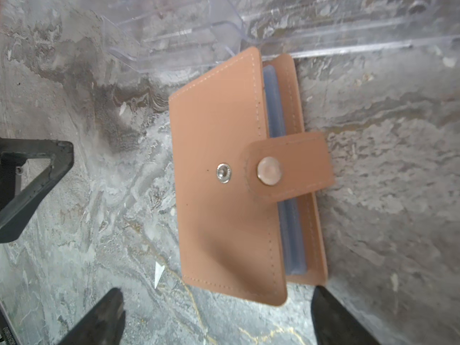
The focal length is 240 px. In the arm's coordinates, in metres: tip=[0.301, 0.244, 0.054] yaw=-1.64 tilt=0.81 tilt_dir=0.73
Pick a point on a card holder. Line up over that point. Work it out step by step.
Card holder: at (229, 223)
Spot straight below the gripper: (238, 289)
Gap right in the image ≈ -0.007 m
Gap up in the image ≈ 0.026 m
Image right, in the arm's axes = (cos(yaw), sin(yaw)) = (cos(-1.64), sin(-1.64)) = (-0.069, -0.998)
Image up, in the arm's axes = (-sin(yaw), cos(yaw)) = (0.998, -0.069)
Move = gap right × image right + gap up × image up = -0.007 × (-0.069, -0.998) + 0.026 × (0.998, -0.069) = (0.026, 0.005) m
Target = tip + move = (0.301, 0.244) + (0.026, 0.005) = (0.327, 0.249) m
Length of the move = √(0.026² + 0.005²) = 0.026 m
Lined up already (within 0.02 m)? 0.026 ≥ 0.02, so no
